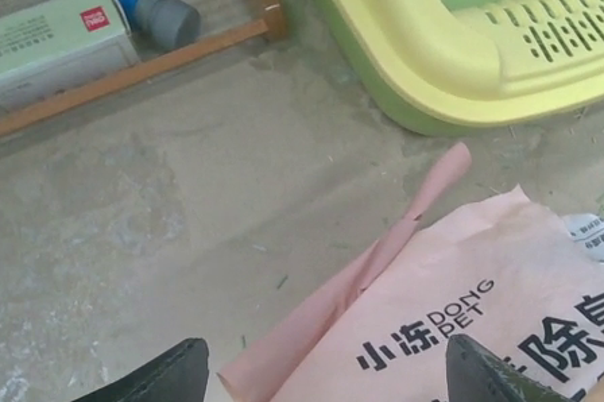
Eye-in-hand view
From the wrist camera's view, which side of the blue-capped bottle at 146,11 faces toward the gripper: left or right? right
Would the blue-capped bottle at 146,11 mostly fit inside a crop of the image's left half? yes
